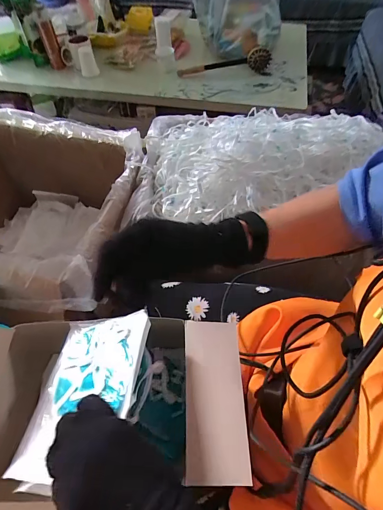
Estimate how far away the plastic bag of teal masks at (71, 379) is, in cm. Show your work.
Edge pixels: (145, 311), (19, 491)
Physical size ≈ 26.3 cm
Size in the image = √((145 − 19)² + (491 − 311)²) = 220 px
Focal length ≈ 300 px
Distance = focal length × physical size ÷ size in the image = 300 × 26.3 ÷ 220 = 35.9 cm
